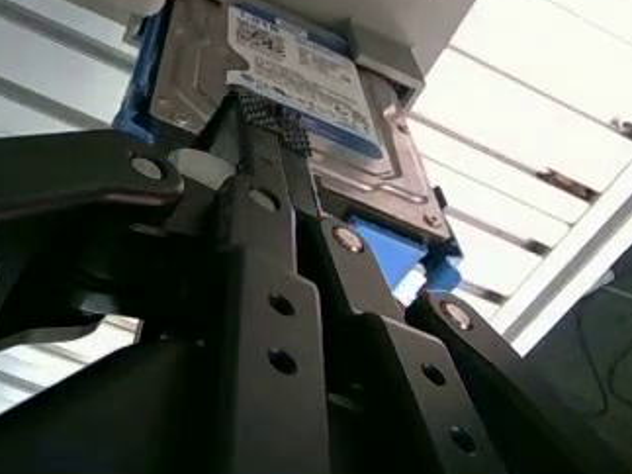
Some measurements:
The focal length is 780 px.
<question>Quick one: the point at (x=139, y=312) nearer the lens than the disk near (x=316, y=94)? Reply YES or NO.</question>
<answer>YES</answer>
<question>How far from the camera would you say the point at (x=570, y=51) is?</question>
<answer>0.387 metres</answer>
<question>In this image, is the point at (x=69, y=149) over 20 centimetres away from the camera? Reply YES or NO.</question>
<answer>NO</answer>
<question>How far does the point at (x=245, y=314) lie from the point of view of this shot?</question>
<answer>0.089 metres</answer>
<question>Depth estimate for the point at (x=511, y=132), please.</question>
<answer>0.410 metres</answer>
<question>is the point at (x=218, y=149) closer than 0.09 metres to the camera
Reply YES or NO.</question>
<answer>NO</answer>
